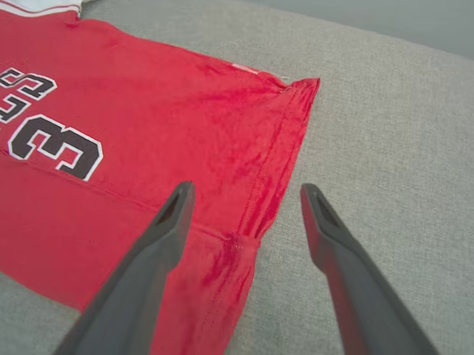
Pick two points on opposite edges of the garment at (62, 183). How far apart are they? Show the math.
Actual size ≈ 24.7 cm
Opposite edges: (19, 282), (128, 34)
Size in pixels = √((128 - 19)² + (282 - 34)²) = 271 px
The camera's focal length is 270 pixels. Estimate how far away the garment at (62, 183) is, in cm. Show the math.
Distance = focal length × actual size / size in pixels = 270 × 24.7 / 271 = 24.6 cm
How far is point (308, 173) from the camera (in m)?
0.224
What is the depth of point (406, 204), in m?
0.217
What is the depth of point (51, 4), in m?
0.302
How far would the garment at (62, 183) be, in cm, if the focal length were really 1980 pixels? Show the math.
Distance = focal length × actual size / size in pixels = 1980 × 24.7 / 271 = 180.5 cm
